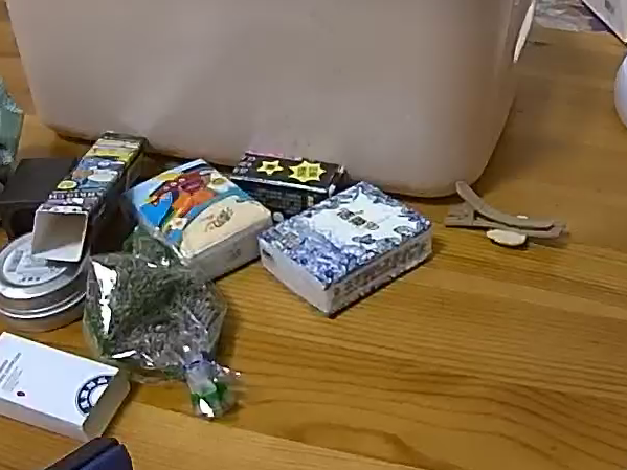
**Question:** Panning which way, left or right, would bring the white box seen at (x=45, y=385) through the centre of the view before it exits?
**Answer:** left

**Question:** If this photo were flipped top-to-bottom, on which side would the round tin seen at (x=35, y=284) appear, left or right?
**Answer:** left

